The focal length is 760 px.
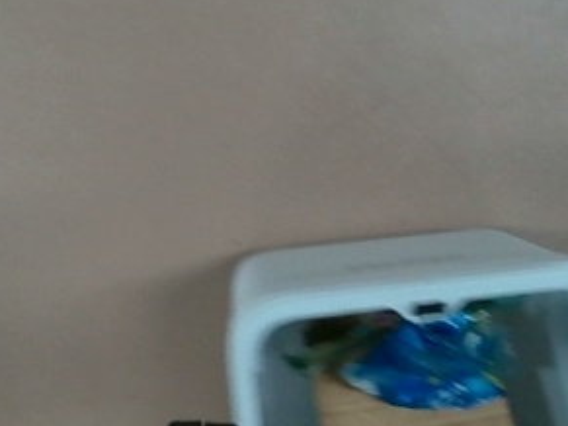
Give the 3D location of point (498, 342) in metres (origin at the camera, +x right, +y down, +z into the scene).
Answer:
(0.083, 0.051, 0.298)

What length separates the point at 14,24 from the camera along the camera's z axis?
1.165ft

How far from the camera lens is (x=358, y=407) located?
301 millimetres

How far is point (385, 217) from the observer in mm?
385

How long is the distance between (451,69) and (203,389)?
20.4 centimetres

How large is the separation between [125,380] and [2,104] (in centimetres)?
15.1

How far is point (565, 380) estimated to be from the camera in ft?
1.005

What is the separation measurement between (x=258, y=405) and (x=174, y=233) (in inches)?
5.27

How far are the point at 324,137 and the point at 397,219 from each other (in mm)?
56

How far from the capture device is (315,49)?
36.9cm

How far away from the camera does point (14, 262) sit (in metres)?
0.373

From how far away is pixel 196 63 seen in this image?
14.37 inches

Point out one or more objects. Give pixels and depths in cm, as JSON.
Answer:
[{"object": "bin", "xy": [270, 325], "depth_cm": 26.3}]

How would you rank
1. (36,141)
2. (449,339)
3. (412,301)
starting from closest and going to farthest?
(412,301) < (449,339) < (36,141)

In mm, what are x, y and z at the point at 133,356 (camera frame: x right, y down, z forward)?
(-78, 74, 385)

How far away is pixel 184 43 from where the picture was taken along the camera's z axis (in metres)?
0.363

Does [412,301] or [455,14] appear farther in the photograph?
[455,14]

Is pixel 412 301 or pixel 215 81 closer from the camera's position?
pixel 412 301
